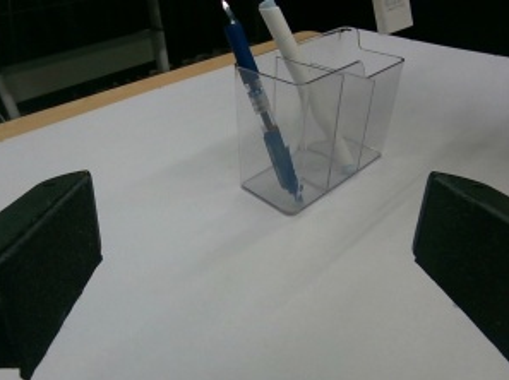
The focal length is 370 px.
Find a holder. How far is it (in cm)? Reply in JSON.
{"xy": [331, 112], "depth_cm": 24.8}
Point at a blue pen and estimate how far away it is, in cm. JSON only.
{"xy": [278, 149], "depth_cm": 25.7}
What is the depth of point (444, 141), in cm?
35.3
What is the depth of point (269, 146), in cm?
26.1
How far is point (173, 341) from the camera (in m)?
0.206
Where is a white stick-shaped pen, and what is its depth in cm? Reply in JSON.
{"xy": [278, 24], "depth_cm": 25.7}
